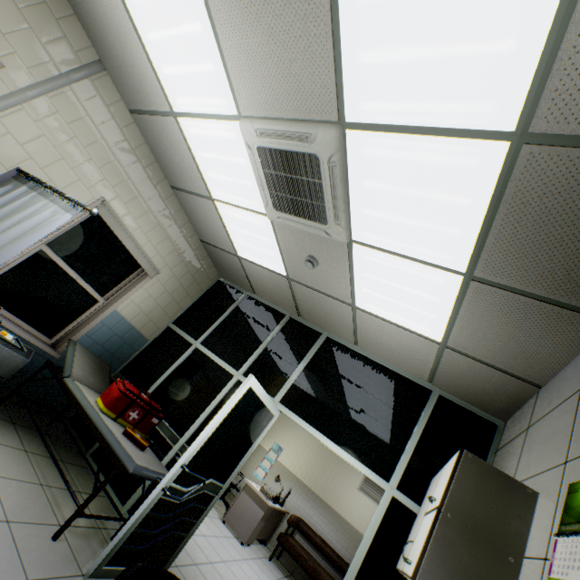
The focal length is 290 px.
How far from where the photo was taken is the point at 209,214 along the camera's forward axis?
408 cm

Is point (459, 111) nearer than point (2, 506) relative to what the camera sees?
Yes

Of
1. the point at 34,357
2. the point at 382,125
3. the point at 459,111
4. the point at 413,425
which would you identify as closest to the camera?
the point at 459,111

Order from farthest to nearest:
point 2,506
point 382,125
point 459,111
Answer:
point 2,506
point 382,125
point 459,111

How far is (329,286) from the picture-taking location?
3.46 meters

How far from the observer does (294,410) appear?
3719 mm

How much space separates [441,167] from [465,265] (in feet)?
2.52

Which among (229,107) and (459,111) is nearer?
(459,111)

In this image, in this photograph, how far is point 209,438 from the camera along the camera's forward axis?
288cm

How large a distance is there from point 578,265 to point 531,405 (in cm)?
152

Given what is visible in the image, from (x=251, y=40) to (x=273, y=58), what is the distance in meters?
0.19

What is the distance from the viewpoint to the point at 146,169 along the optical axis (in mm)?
3930

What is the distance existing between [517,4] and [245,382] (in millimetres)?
3161

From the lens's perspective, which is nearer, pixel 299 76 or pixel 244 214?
pixel 299 76

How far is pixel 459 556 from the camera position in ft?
5.25

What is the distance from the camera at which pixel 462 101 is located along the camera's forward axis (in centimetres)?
147

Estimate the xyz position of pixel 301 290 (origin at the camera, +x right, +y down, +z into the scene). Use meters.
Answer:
(0.15, 0.01, 3.96)

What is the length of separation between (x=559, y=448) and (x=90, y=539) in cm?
380

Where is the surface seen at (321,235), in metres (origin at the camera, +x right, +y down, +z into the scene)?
(0.30, -0.53, 2.80)

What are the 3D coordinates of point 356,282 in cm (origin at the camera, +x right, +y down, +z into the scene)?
(70, -8, 306)

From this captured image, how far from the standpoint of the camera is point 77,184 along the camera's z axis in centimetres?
340

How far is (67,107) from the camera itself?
3.09 metres

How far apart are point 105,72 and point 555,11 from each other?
3978mm
